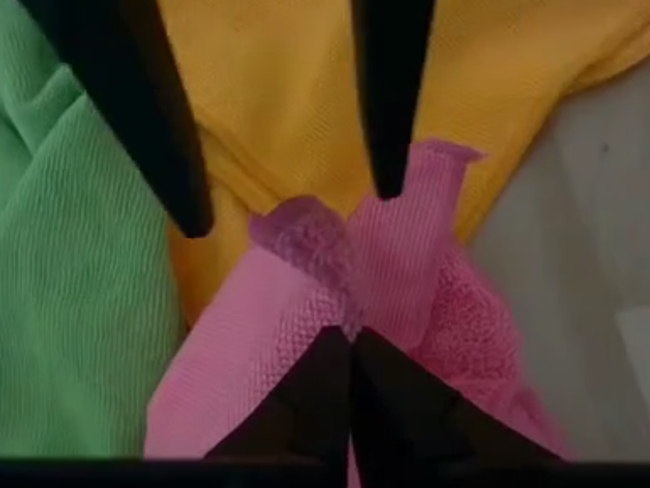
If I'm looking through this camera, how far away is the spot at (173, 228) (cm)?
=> 22.6 centimetres.
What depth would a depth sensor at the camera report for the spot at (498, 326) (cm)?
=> 18.9 centimetres.
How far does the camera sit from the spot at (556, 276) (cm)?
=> 20.1 centimetres.
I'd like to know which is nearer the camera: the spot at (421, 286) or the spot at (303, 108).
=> The spot at (421, 286).
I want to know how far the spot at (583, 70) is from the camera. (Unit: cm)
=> 21.3 centimetres.
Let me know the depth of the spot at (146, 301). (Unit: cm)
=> 20.3 centimetres.
